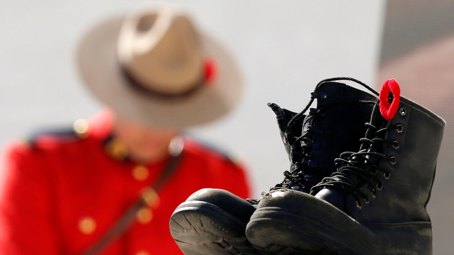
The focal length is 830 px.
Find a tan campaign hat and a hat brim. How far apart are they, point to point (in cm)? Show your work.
Tan campaign hat: pixel (159, 68), depth ≈ 168.3 cm
Hat brim: pixel (148, 104), depth ≈ 169.8 cm
Difference in the image plane ≈ 7.7 cm
Depth difference = 169.8 − 168.3 = 1.5 cm
Total distance = √(difference in the image plane² + depth difference²) = √(7.7² + 1.5²) = 7.8 cm
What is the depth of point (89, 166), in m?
1.700
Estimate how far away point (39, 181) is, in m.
1.669
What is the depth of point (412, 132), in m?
1.046
